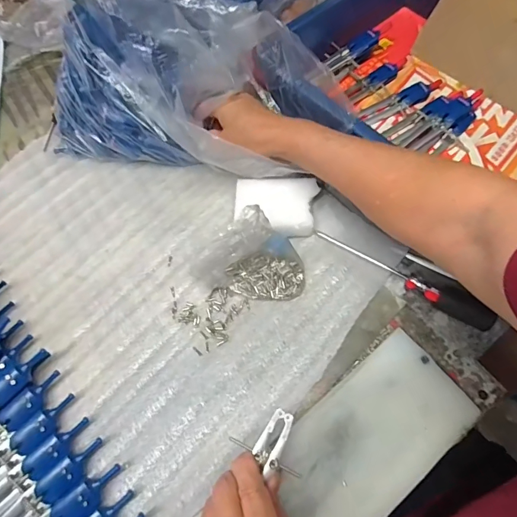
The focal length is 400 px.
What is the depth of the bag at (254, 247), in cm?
36.9
